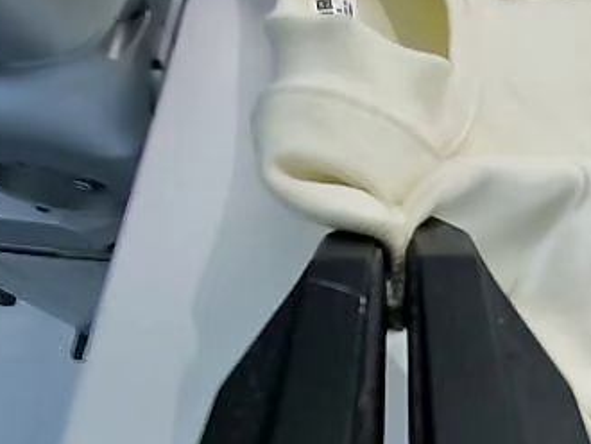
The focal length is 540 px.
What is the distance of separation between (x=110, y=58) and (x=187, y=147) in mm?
51

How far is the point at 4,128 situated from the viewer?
0.230 m

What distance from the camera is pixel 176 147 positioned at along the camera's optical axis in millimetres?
189

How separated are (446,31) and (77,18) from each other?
4.81 inches

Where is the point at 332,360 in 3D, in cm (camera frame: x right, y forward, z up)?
(0.4, 6.4, -1.6)

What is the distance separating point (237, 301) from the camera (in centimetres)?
16.7

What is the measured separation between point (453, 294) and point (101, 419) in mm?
121

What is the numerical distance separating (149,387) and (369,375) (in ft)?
0.368

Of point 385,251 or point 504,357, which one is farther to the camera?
point 385,251

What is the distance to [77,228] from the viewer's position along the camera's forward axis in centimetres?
30.5

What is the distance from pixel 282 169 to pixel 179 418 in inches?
3.64

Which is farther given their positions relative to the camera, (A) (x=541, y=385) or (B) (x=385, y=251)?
(B) (x=385, y=251)

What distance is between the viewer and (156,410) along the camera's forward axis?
0.520 ft

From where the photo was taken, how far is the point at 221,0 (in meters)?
0.213

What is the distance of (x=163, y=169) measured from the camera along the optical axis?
0.186 m

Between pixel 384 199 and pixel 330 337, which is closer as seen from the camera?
pixel 330 337

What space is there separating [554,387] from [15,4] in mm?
170

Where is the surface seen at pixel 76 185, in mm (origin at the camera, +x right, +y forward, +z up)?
(-96, 267, 17)

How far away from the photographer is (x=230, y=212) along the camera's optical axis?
0.178 m

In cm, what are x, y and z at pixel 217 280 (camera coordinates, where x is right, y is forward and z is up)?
(-2.2, 17.0, -1.7)

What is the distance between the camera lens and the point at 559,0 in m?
0.215
